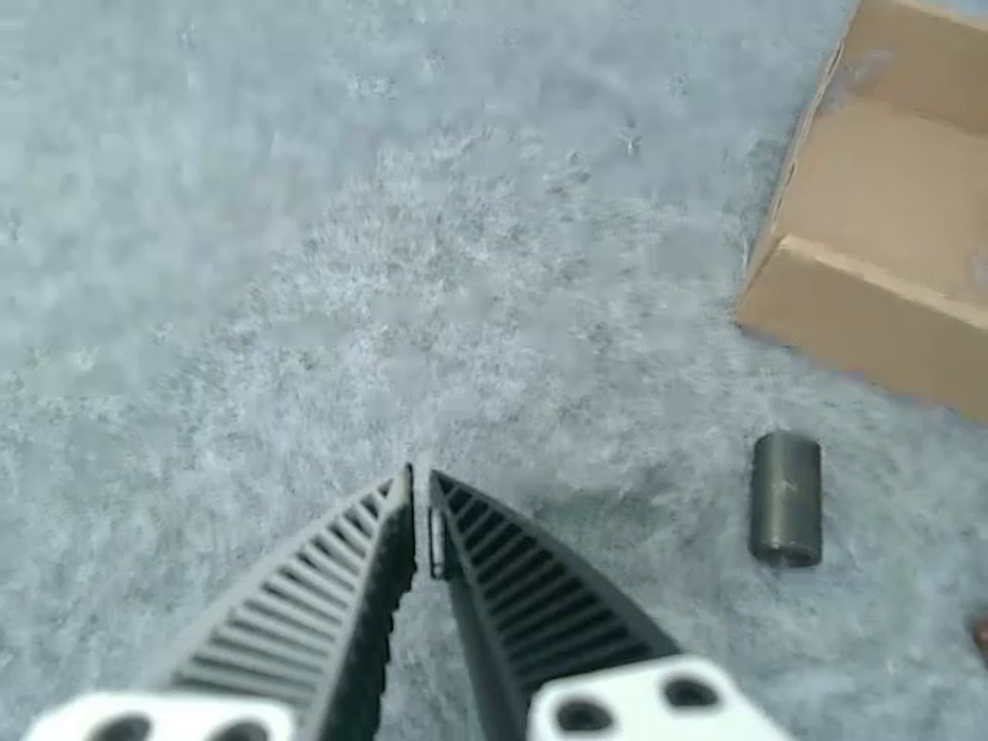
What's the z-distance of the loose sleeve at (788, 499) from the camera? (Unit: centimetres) 18.8
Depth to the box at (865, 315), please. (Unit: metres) 0.210
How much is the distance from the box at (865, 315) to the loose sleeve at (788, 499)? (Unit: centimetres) 6.5
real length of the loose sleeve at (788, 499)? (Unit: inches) 1.4
